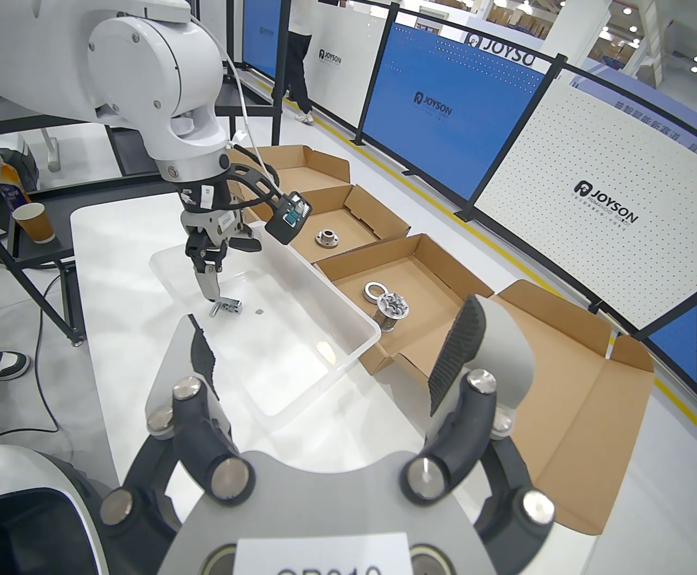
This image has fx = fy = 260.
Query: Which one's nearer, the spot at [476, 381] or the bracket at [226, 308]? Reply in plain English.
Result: Pretty sure it's the spot at [476, 381].
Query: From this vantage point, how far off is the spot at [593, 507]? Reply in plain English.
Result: That's 21.4 cm.
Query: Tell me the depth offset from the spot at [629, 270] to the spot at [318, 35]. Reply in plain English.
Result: 119.4 cm behind.
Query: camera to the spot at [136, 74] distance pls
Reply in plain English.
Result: 18.7 cm from the camera.
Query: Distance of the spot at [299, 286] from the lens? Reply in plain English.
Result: It's 46.6 cm away.
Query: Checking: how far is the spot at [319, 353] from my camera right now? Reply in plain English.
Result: Approximately 42.0 cm.
